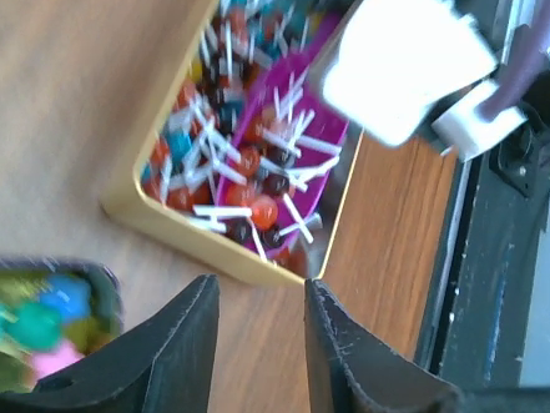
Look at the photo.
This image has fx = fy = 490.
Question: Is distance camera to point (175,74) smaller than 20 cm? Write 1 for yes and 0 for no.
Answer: 0

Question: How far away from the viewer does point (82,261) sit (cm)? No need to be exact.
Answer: 24 cm

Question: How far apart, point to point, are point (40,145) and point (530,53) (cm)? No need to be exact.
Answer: 21 cm

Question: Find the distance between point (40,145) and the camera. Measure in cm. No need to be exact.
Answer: 24 cm

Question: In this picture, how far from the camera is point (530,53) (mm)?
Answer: 147 mm

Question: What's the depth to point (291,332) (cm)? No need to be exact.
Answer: 31 cm

